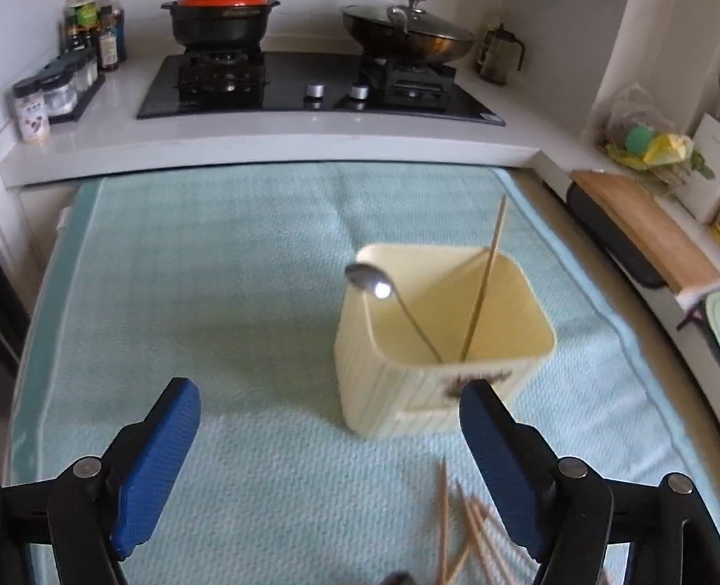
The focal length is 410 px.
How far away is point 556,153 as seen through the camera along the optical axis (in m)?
0.77

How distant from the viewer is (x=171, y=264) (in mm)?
460

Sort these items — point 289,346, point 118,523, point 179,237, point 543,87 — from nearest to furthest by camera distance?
point 118,523
point 289,346
point 179,237
point 543,87

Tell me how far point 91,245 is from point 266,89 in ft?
1.56

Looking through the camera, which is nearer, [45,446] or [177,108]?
[45,446]

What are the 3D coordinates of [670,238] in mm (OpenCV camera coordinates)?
(578, -91, 591)

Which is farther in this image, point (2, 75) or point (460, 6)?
point (460, 6)

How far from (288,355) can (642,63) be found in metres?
1.09

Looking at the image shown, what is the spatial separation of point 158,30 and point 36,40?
39.4 centimetres

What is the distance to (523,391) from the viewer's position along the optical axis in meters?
0.42

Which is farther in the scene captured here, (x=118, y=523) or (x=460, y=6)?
(x=460, y=6)

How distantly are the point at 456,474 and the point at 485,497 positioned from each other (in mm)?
38

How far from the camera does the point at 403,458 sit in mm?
354

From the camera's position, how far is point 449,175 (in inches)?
27.85

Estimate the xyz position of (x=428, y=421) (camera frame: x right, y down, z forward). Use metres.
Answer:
(0.061, 0.112, 0.344)

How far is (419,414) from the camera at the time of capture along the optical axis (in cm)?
33.2

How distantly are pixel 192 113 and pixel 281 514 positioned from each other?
63.4 centimetres

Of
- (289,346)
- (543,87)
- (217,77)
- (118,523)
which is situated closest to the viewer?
(118,523)

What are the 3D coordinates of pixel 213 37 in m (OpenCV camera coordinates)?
(-0.278, -0.499, 0.650)

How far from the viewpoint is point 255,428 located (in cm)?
34.5

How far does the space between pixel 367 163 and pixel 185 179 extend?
30.2 centimetres

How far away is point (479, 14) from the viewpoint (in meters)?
1.04

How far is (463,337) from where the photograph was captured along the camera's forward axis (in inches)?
16.57
